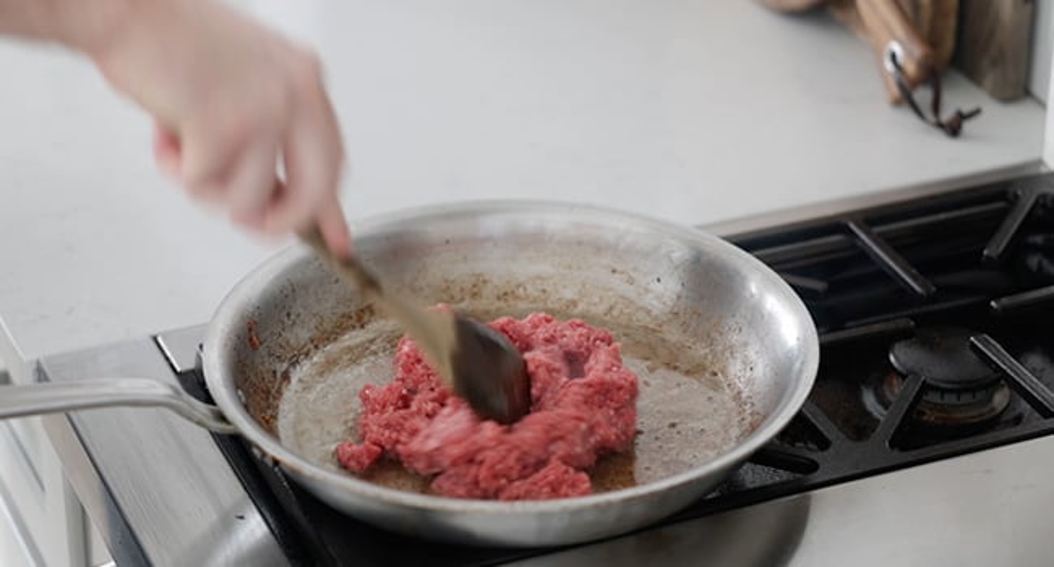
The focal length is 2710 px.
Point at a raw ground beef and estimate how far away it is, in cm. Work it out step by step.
Pixel: (521, 446)
Opposite edges: (336, 449), (634, 394)
Span in pixels = √((634 - 336)² + (449 - 394)²) = 303 px
Physical span ≈ 15.2 cm
Depth = focal length · physical span / span in pixels = 2710 · 15.2 / 303 = 135.9 cm
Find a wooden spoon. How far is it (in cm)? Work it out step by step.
Pixel: (448, 342)
Opposite edges: (302, 232), (529, 407)
Span in pixels = √((529 - 302)² + (407 - 232)²) = 287 px
Physical span ≈ 14.0 cm
Depth = focal length · physical span / span in pixels = 2710 · 14.0 / 287 = 132.2 cm
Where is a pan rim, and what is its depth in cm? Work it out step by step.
Pixel: (480, 506)
Opposite edges: (208, 375), (816, 360)
Span in pixels = √((816 - 208)² + (375 - 360)²) = 608 px
Physical span ≈ 29.7 cm
Depth = focal length · physical span / span in pixels = 2710 · 29.7 / 608 = 132.4 cm
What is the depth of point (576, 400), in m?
1.365
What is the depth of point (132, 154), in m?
1.829
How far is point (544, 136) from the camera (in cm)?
185.5
